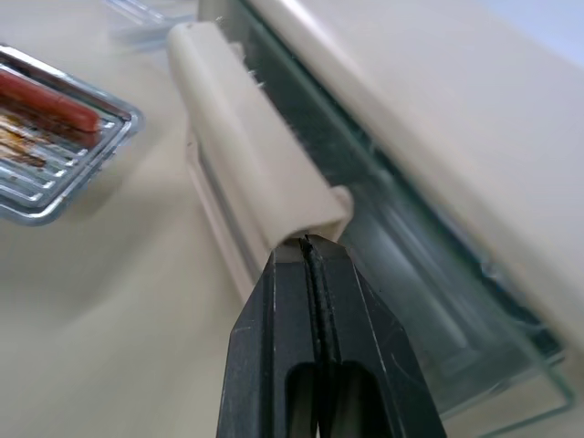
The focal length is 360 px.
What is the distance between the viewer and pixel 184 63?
0.144 m

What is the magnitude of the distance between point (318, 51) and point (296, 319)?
108mm

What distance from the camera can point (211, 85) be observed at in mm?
133

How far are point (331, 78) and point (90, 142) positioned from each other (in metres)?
0.206

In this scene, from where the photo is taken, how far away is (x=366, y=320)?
0.203ft

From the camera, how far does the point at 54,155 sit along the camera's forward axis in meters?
0.245

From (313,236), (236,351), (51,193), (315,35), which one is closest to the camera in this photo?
(236,351)

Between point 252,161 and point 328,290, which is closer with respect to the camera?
point 328,290

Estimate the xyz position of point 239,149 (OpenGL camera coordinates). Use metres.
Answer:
(-0.015, 0.022, -0.115)

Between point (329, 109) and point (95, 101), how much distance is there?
0.228m

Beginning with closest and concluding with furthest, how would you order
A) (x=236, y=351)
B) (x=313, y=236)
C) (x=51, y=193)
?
(x=236, y=351) → (x=313, y=236) → (x=51, y=193)

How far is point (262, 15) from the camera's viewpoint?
153 mm

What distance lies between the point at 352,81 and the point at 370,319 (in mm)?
92

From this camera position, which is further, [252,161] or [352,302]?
[252,161]

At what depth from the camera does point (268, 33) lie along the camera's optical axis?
0.153 metres

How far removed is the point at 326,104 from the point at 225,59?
0.146ft

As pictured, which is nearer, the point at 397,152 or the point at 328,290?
the point at 328,290

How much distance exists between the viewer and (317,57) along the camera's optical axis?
135mm

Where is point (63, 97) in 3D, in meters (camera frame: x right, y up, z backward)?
(-0.163, 0.089, -0.261)

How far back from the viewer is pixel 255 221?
0.106m

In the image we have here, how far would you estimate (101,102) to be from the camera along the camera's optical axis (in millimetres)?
281

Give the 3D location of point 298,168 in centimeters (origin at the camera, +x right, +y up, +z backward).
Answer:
(0.4, 1.6, -11.1)

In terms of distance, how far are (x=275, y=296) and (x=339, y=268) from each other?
15 mm
